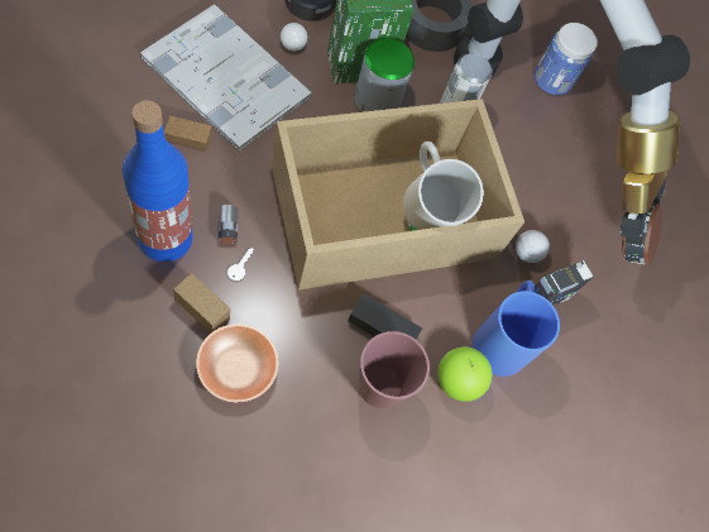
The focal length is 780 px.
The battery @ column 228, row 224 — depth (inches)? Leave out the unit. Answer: 43.1
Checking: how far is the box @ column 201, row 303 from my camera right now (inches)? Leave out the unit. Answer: 40.4
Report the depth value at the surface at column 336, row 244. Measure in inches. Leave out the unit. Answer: 39.5
